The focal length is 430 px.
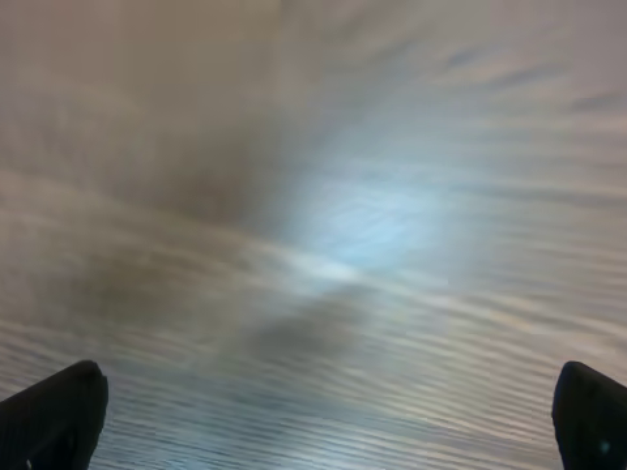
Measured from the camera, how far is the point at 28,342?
0.201 metres

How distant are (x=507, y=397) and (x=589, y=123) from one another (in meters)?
0.156

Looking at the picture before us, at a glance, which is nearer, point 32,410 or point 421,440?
point 32,410

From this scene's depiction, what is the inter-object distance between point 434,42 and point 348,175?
0.279 ft

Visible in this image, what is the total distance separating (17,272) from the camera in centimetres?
20.1

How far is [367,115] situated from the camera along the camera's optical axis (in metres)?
0.217

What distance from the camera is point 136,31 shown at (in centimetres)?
20.8

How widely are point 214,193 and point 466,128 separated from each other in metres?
0.135

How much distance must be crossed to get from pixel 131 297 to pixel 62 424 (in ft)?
0.432

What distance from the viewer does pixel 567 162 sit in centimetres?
22.6

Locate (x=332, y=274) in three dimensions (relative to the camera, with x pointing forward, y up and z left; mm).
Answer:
(214, -20, -10)

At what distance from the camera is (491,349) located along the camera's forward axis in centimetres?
22.0

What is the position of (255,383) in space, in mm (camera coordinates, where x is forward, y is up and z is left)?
(209, -73, 28)

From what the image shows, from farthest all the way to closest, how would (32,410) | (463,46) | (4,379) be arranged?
(463,46) → (4,379) → (32,410)

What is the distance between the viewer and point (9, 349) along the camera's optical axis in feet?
0.656

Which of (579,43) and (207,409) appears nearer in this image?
(207,409)

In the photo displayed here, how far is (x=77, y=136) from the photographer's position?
0.205m

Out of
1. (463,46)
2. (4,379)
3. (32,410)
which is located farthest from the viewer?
(463,46)

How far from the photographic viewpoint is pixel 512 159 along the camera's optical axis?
224 millimetres

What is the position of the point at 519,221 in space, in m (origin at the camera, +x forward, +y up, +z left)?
(0.223, 0.007, -0.110)

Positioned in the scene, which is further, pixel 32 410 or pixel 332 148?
pixel 332 148

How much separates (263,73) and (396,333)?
14.8 cm

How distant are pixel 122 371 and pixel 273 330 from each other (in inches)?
2.92
